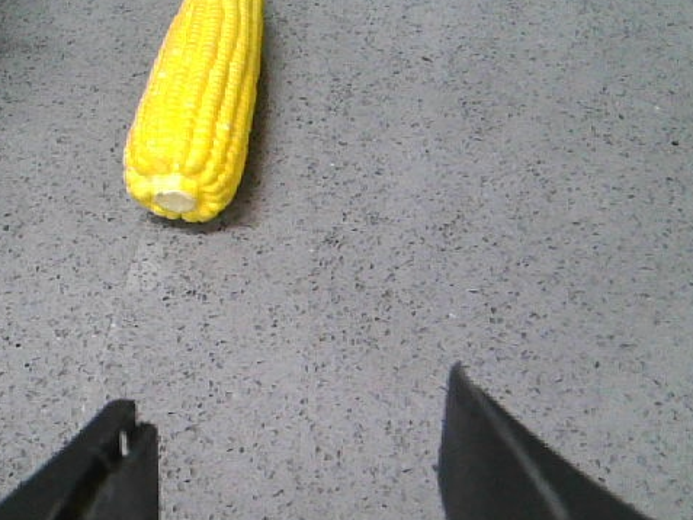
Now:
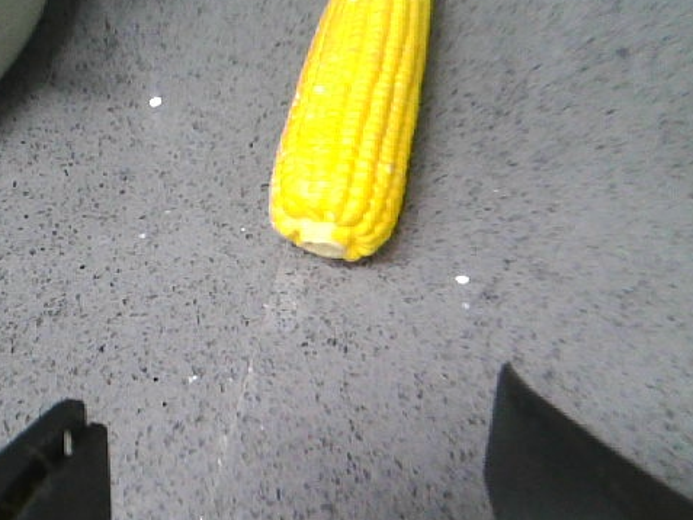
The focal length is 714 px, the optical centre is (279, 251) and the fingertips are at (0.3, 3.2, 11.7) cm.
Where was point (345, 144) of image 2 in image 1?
[186, 108]
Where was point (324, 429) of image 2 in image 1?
[186, 364]
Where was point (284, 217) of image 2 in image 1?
[137, 178]
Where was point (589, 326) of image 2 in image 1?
[417, 253]
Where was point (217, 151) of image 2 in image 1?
[80, 157]
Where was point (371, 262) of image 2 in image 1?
[225, 226]
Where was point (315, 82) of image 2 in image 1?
[159, 70]
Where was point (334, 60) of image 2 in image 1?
[175, 53]
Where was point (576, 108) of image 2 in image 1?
[392, 100]
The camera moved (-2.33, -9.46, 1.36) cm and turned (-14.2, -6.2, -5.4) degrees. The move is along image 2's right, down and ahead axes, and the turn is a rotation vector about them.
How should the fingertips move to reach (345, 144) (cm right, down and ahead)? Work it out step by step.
In image 1: (186, 108)
Lens distortion: small
Corrected for the turn = (186, 108) rotated by (14.2, 6.2, 5.4) degrees = (283, -93)
Shift in y = -93 - 144 = -237 px
Pixels from centre = -93 - 251 = -344 px
Depth = (focal length * move down - pixels from centre * move ahead) / shift = (714 * (-9.46) - (-344) * 1.36) / (-237) = (-6754.44 - (-467.84)) / (-237) = -6286.6 / (-237) = 26.5 cm
Right of the camera = (x - centre x) * depth / focal length = (345 - 279) * 26.5 / 714 = 2.4 cm
Down from the camera = (y - centre y) * depth / focal length = (144 - 251) * 26.5 / 714 = -4.0 cm
From the fingertips = (right, down, depth) - fingertips = (2.4, -4.0, 26.5) - (0.3, 3.2, 11.7) = (2.1, -7.2, 14.8) cm
Between the fingers? no
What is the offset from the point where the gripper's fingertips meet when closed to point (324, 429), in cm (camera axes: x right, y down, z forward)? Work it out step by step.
In image 1: (186, 364)
Lens distortion: small
Corrected for the turn = (186, 364) rotated by (14.2, 6.2, 5.4) degrees = (263, 180)
Shift in y = 180 - 429 = -249 px
Pixels from centre = 180 - 251 = -71 px
Depth = (focal length * move down - pixels from centre * move ahead) / shift = (714 * (-9.46) - (-71) * 1.36) / (-249) = (-6754.44 - (-96.56)) / (-249) = -6657.88 / (-249) = 26.7 cm
Right of the camera = (x - centre x) * depth / focal length = (324 - 279) * 26.7 / 714 = 1.7 cm
Down from the camera = (y - centre y) * depth / focal length = (429 - 251) * 26.7 / 714 = 6.7 cm
From the fingertips = (right, down, depth) - fingertips = (1.7, 6.7, 26.7) - (0.3, 3.2, 11.7) = (1.4, 3.5, 15.0) cm
Between the fingers? no
